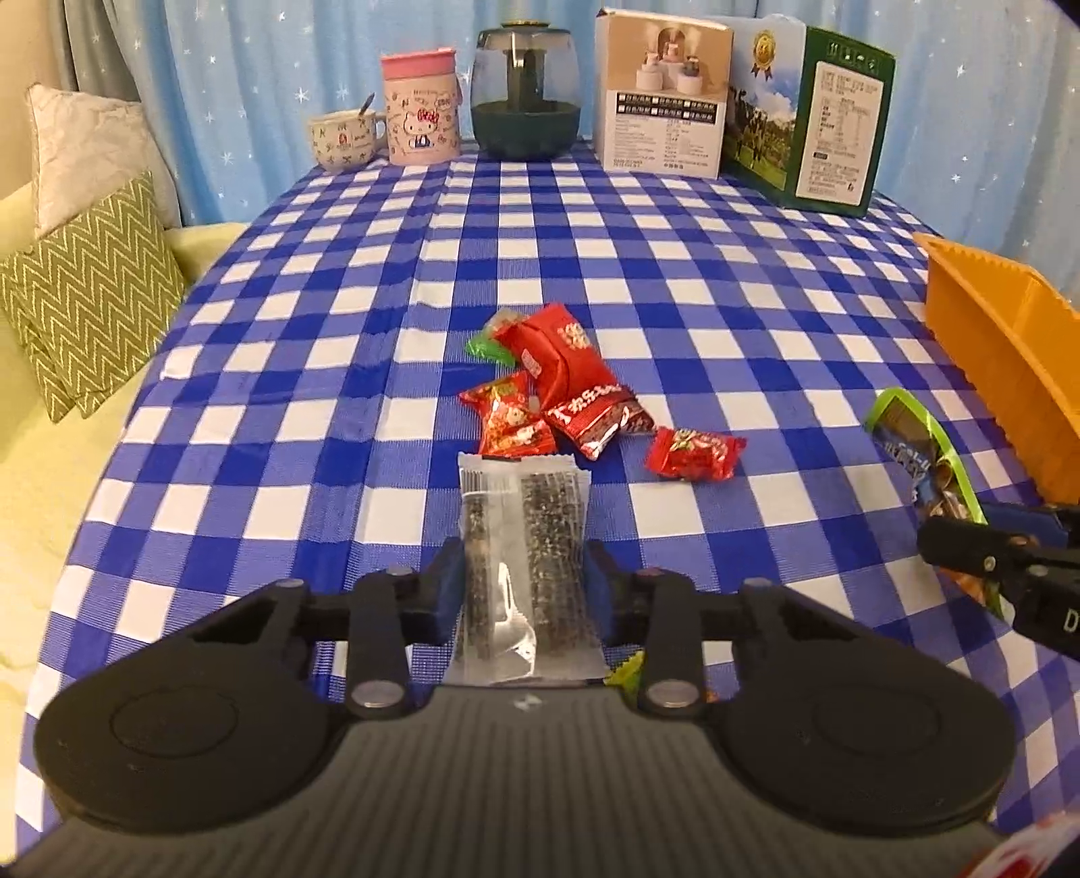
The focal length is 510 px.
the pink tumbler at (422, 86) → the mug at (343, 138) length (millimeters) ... 111
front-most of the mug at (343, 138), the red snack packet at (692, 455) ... red snack packet
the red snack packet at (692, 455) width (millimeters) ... 20
